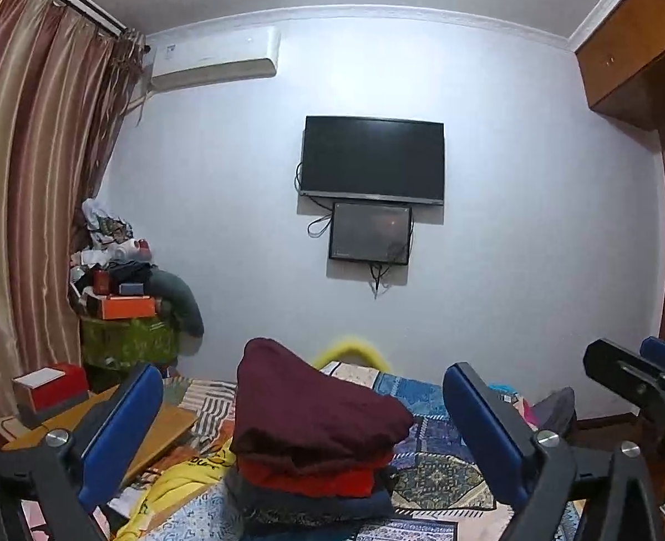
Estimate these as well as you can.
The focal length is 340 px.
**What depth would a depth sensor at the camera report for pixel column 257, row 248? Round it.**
The distance from the camera to pixel column 257, row 248 is 1.8 m.

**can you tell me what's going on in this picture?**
a robot's grippers with blue pads reach toward a stack of folded clothes on a patterned bed cover, in a bedroom with a screen on the wall, a curtain and a pile of stuff in the corner.

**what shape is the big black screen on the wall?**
it's a wide rectangle.

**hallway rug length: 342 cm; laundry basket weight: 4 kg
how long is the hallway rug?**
342 cm

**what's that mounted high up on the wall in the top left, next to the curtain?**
it's a white wall-mounted air conditioner.

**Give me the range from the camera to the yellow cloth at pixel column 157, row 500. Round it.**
The yellow cloth at pixel column 157, row 500 appears at a camera distance of 0.5 m.

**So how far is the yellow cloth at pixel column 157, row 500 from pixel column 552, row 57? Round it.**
A string stretched from the yellow cloth at pixel column 157, row 500 to pixel column 552, row 57 would measure 2.7 m.

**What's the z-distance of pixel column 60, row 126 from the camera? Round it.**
The camera sees pixel column 60, row 126 at a depth of 1.3 m.

